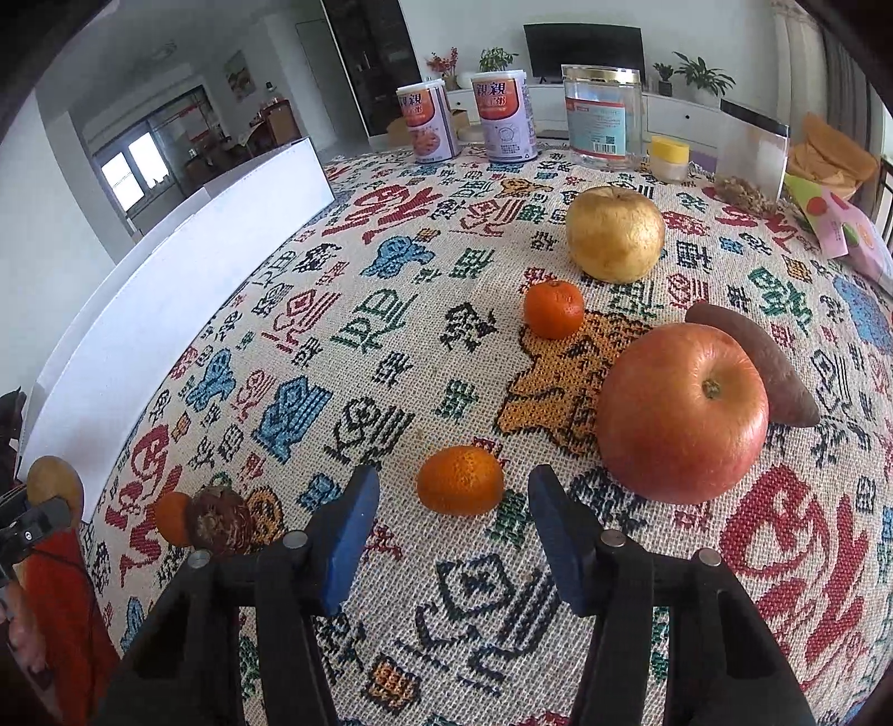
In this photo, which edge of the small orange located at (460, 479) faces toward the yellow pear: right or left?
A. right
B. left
A.
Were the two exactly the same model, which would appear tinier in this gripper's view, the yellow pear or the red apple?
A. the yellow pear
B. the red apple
A.
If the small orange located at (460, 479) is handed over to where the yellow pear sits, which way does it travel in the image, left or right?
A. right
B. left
A.
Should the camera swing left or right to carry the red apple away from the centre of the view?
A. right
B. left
B.
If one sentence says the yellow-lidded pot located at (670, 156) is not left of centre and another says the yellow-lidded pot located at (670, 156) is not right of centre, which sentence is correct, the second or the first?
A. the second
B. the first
B.
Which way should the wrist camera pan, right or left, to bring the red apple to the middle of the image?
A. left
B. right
B.
